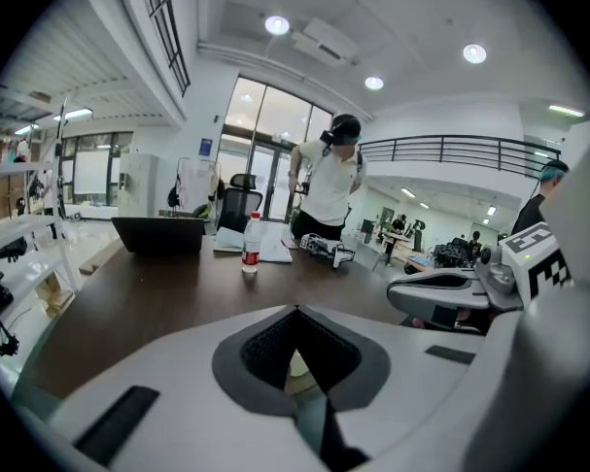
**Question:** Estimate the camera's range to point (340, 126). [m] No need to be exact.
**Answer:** 0.67

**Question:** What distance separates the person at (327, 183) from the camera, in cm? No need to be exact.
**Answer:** 95

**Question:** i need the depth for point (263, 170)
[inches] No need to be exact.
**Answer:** 159

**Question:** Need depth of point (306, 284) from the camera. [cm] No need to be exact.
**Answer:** 54

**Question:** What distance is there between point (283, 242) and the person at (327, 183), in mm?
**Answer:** 496

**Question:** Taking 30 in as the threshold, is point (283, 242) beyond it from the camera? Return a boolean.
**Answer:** true

